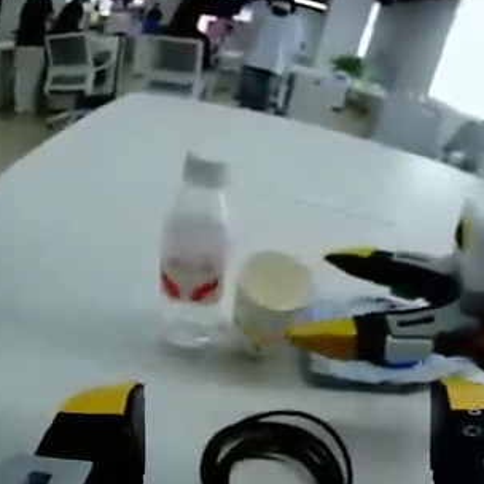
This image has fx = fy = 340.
Q1. What's the distance to the bottle @ x=196, y=231 from the camera position? Don't use digits.
A1. twenty-three centimetres

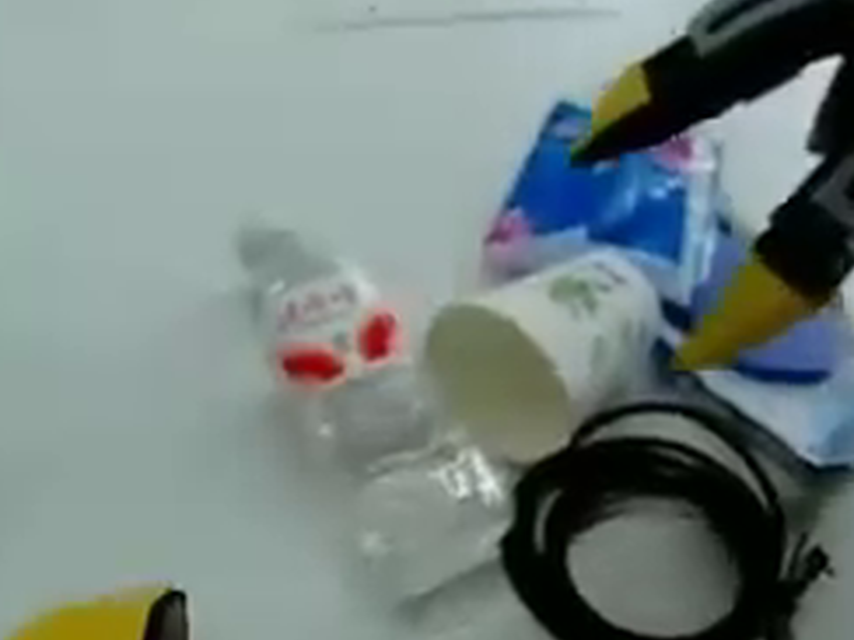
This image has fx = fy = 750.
Q2. What's the distance to the blue packet @ x=642, y=204 from the camera position? Don't use digits.
A2. thirty-seven centimetres

